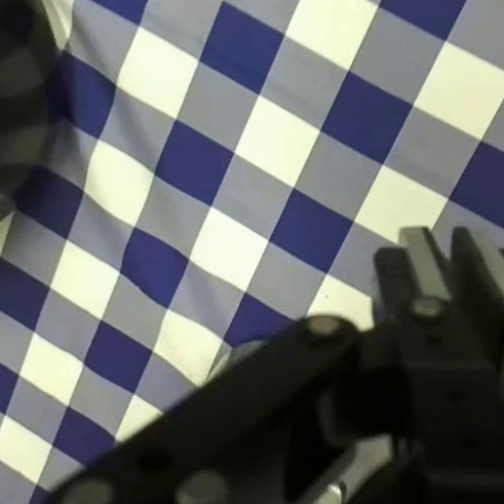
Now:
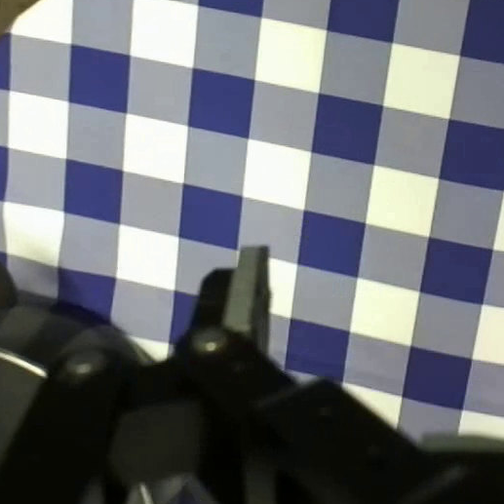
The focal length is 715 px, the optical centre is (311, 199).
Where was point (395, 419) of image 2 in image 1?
[306, 159]
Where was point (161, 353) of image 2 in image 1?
[68, 6]
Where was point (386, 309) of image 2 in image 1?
[334, 21]
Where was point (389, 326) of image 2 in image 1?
[332, 42]
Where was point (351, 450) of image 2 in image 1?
on the gripper
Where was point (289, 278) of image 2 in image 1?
out of view
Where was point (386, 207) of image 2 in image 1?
out of view
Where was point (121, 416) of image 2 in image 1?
on the gripper
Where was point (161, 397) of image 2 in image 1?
on the gripper
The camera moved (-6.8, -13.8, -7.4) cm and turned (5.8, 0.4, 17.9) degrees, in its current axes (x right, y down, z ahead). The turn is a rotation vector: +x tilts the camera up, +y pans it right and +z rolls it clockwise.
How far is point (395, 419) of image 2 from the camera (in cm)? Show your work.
Same point in image 1: (306, 159)
Lens distortion: small
Without the rotation = (306, 159) rotated by (-5.8, -0.4, -17.9) degrees = (300, 235)
Parallax in y = 235 − 419 = -184 px
Pixels from centre = 235 − 199 = 36 px
Depth = (focal length × move down − pixels from centre × move ahead) ÷ parallax = (715 × (-13.8) − 36 × (-7.4)) ÷ (-184) = (-9867 − (-266.4)) ÷ (-184) = -9600.6 ÷ (-184) = 52.2 cm
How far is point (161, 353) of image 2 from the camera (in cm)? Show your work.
Same point in image 1: (68, 6)
Lens distortion: small
Without the rotation = (68, 6) rotated by (-5.8, -0.4, -17.9) degrees = (31, 163)
Parallax in y = 163 − 353 = -190 px
Pixels from centre = 163 − 199 = -36 px
Depth = (focal length × move down − pixels from centre × move ahead) ÷ parallax = (715 × (-13.8) − (-36) × (-7.4)) ÷ (-190) = (-9867 − 266.4) ÷ (-190) = -10133.4 ÷ (-190) = 53.3 cm
